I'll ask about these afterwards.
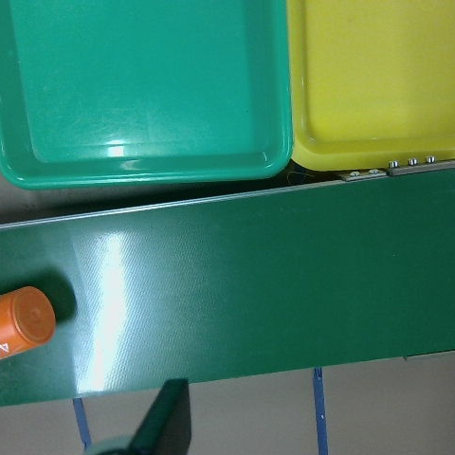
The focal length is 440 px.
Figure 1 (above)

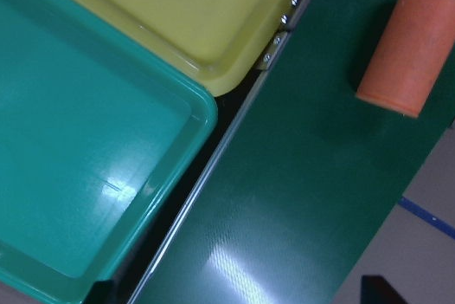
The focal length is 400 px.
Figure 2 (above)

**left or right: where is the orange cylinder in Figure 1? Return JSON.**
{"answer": "left"}

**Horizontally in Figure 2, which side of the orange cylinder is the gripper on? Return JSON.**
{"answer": "left"}

